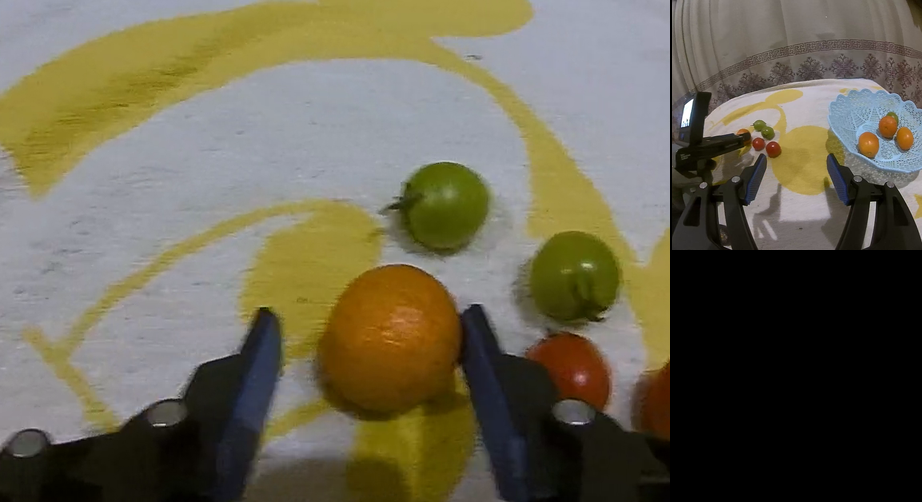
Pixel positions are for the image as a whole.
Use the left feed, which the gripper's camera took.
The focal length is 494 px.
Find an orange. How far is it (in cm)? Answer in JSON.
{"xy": [390, 340], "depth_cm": 10.9}
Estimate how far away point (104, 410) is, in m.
0.114
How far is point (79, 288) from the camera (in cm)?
13.6
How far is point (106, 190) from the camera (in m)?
0.162
